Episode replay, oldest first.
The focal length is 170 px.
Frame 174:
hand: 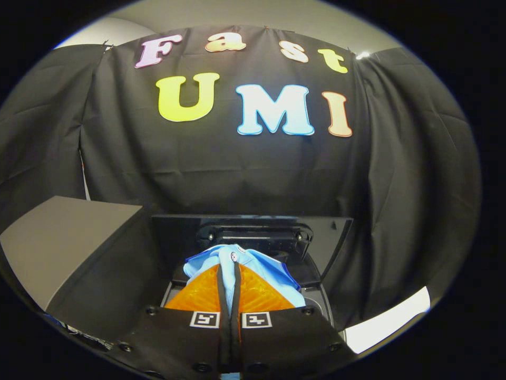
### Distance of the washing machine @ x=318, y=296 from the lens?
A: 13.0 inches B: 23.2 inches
A: 13.0 inches

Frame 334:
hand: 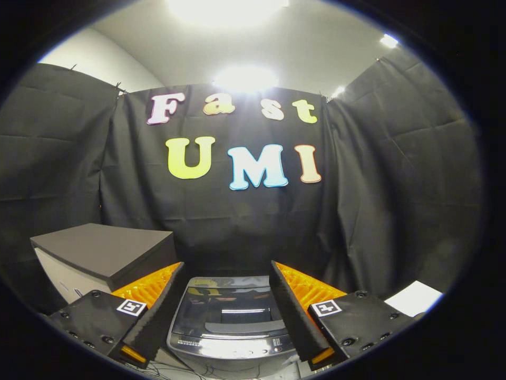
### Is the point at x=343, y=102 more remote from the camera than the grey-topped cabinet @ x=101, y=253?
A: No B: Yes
B: Yes

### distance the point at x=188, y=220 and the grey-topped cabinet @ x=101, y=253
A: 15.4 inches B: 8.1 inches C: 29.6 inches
C: 29.6 inches

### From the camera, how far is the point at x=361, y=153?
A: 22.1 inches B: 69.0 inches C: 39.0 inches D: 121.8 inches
C: 39.0 inches

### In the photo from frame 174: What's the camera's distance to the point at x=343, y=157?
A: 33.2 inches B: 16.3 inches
A: 33.2 inches

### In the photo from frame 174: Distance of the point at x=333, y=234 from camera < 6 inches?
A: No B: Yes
A: No

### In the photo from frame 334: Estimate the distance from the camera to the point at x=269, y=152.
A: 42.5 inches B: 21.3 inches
A: 42.5 inches

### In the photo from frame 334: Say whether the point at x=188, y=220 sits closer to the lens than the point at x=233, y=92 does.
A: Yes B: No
A: Yes

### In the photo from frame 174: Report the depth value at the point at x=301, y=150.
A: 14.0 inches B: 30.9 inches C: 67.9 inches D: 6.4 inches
B: 30.9 inches

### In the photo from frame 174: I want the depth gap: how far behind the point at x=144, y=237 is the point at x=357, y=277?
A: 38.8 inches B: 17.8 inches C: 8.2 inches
B: 17.8 inches

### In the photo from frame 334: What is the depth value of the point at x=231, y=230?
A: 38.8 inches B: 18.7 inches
A: 38.8 inches

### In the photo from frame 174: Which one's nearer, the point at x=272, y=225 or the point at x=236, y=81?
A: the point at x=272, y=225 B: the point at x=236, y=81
A: the point at x=272, y=225

